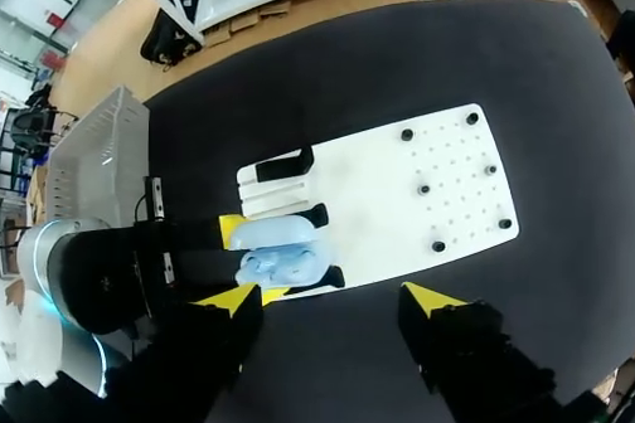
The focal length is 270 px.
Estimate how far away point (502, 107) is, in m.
0.269
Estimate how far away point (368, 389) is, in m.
0.251
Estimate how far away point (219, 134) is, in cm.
31.9
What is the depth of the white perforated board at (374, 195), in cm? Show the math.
Physical size ≈ 15.7 cm
Edge pixels: (357, 134), (397, 276)
Size in pixels = sqrt((397 - 357)^2 + (276 - 134)^2) = 148 px
Depth = focal length * physical size / size in pixels = 270 * 15.7 / 148 = 28.6 cm
